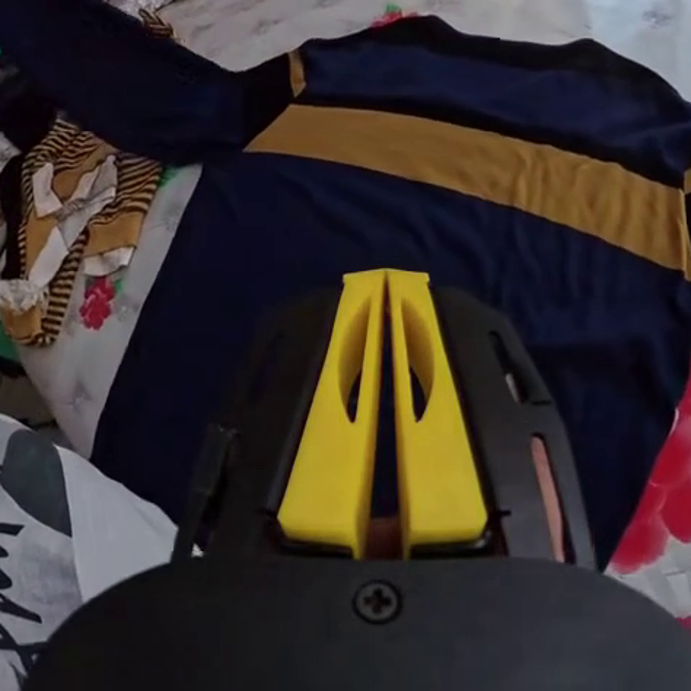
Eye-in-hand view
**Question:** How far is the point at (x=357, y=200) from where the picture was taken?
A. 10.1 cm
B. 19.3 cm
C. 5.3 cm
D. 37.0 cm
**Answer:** D.

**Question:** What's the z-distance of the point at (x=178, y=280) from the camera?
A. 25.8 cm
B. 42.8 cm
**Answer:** B.

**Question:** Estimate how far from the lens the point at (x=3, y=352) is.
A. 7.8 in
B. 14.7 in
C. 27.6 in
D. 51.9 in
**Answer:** C.

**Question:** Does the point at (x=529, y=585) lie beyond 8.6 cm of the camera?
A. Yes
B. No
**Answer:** B.

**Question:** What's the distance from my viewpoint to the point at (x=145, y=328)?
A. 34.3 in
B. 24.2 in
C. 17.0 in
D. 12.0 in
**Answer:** C.

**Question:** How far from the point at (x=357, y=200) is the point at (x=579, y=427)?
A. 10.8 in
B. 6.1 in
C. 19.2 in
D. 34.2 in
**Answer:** A.

